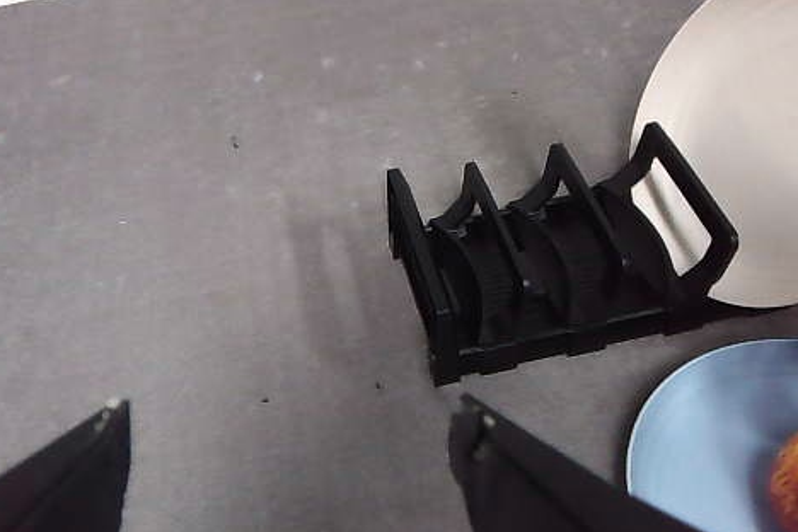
Prompt: Determine the left-right offset of the blue plate @ (x=710, y=432) from the fingertips. In centimeters, please. Format: JSON Count right as positive.
Response: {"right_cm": 23.4}

Prompt: Determine the left-right offset of the apple @ (x=797, y=486) from the fingertips. In centimeters, please. Format: JSON Use signs: + is right.
Response: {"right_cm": 23.1}

Prompt: In the camera on the hand, the blue plate @ (x=710, y=432) is how much up or down from the gripper center line in centimeters? Format: JSON Use signs: + is down.
Response: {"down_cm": 16.8}

Prompt: Where is the apple @ (x=797, y=486) vertically relative to where my hand is pointing, in the wrist camera image in centimeters? Format: JSON Count down as positive.
Response: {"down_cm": 14.7}

Prompt: how far ahead of the gripper tips is the blue plate @ (x=710, y=432) along its axis
In centimeters, please. Format: JSON
Response: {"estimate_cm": 26.1}

